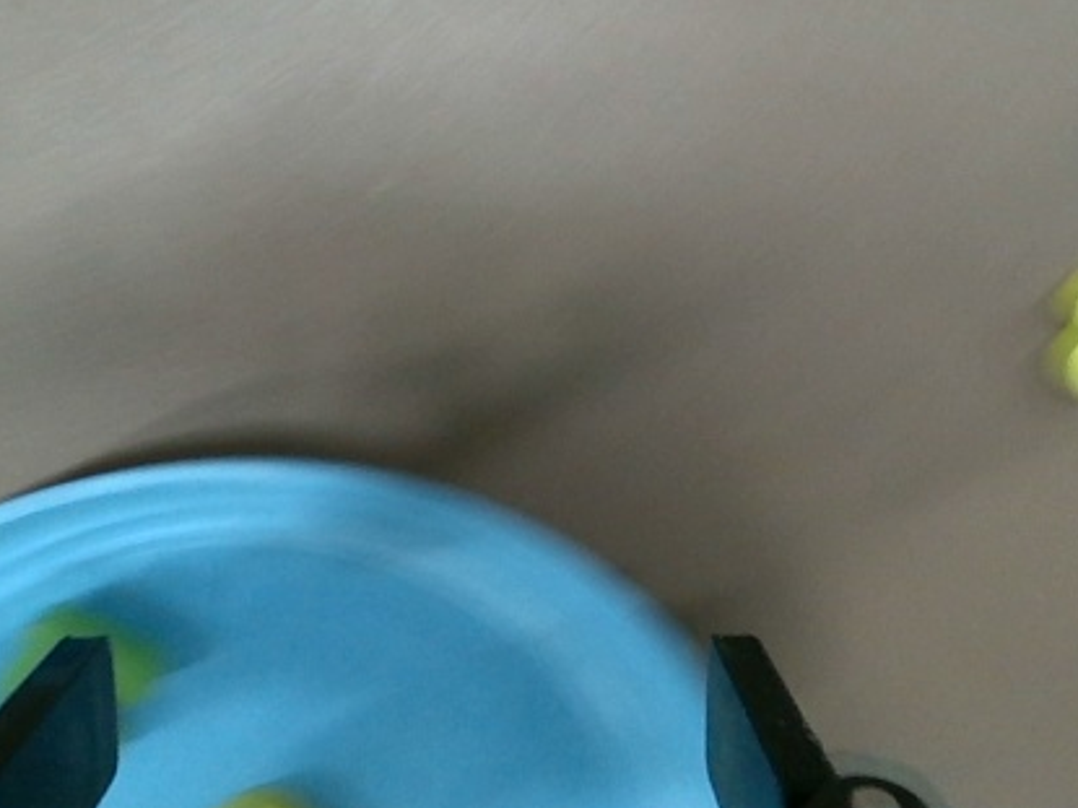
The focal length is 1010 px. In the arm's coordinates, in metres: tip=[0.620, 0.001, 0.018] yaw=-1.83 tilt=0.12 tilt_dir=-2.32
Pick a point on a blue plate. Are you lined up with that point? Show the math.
Blue plate: pixel (393, 653)
Spot straight below the gripper: (409, 599)
Offset right in the picture ≈ -0.003 m
Offset up in the picture ≈ -0.011 m
Picture right, in the arm's axes = (cos(yaw), sin(yaw)) = (cos(-1.83), sin(-1.83)) = (-0.256, -0.967)
Picture up, in the arm's axes = (-sin(yaw), cos(yaw)) = (0.967, -0.256)
Move = offset right × picture right + offset up × picture up = -0.003 × (-0.256, -0.967) + (-0.011) × (0.967, -0.256) = (-0.010, 0.006) m
New position = tip + move = (0.620, 0.001) + (-0.010, 0.006) = (0.610, 0.007) m
Distance to move = √((-0.010)² + 0.006²) = 0.012 m
Lined up (within 0.02 m)? 0.012 < 0.02, so yes
